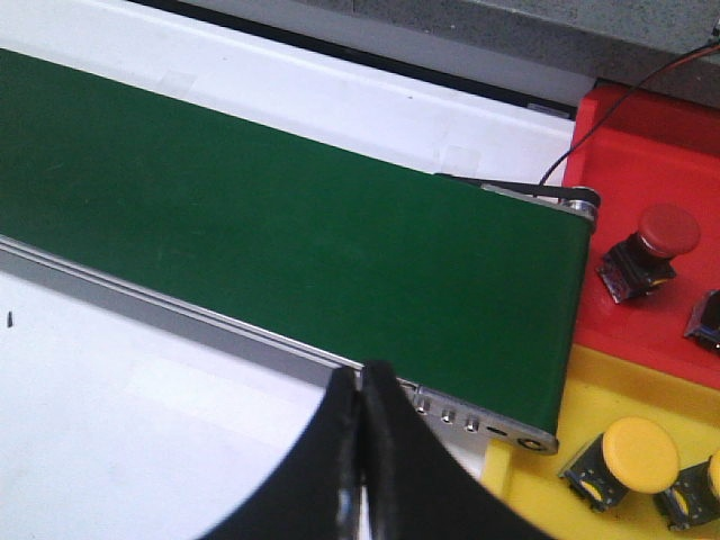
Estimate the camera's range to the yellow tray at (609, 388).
Depth: 0.376 m.
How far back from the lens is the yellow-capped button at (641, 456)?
I'd estimate 0.285 m.
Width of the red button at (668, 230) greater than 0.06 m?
Nope.
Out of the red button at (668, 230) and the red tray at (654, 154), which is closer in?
Pretty sure it's the red button.
